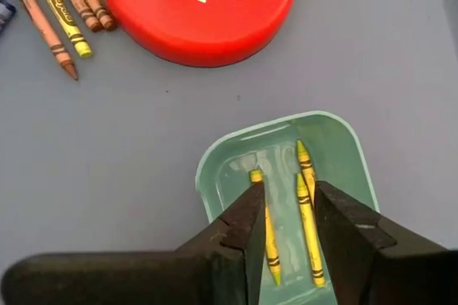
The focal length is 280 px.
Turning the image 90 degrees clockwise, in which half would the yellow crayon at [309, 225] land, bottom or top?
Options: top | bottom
bottom
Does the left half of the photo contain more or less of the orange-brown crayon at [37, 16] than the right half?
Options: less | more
more
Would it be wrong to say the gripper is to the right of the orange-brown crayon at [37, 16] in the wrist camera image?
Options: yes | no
no
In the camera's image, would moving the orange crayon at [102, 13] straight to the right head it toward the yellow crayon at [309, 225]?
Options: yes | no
yes
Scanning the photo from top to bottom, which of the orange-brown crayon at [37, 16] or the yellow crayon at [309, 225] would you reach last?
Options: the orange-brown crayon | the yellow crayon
the yellow crayon
